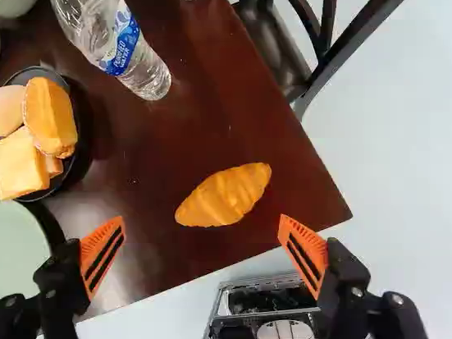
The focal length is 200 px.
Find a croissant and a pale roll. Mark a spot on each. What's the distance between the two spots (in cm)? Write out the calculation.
Croissant: pixel (224, 196), depth ≈ 24.4 cm
Pale roll: pixel (3, 109), depth ≈ 34.6 cm
Offset in the image plane ≈ 41.1 cm
Depth offset = 34.6 − 24.4 = 10.2 cm
Total distance = √(offset in the image plane² + depth offset²) = √(41.1² + 10.2²) = 42.3 cm
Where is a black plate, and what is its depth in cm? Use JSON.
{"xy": [34, 194], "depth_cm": 36.7}
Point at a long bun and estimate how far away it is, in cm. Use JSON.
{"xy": [50, 115], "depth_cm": 31.1}
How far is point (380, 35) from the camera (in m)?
0.82
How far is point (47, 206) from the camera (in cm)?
38.0
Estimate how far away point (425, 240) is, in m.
0.81
